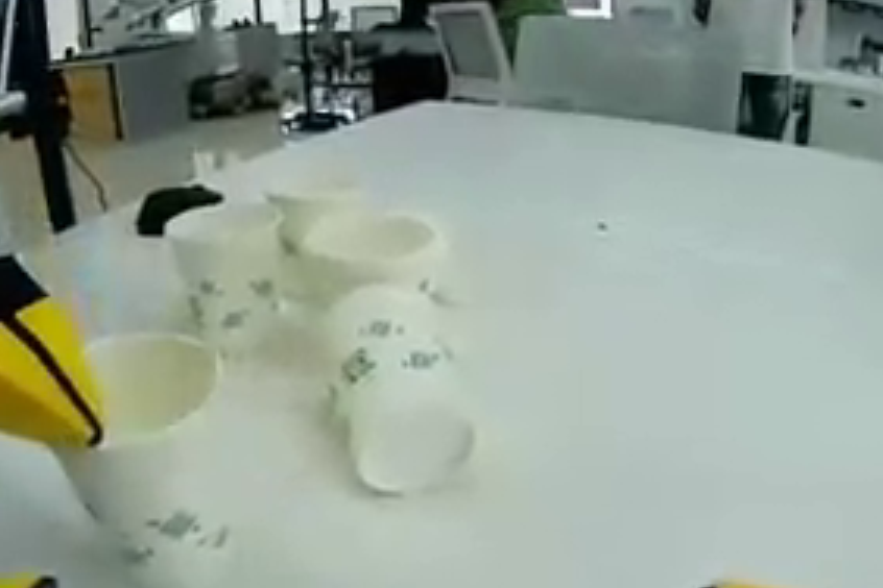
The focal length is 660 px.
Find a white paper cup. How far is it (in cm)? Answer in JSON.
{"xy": [355, 251], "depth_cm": 36.0}
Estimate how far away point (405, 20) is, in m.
4.626
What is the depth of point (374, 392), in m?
0.283
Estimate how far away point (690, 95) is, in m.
1.043
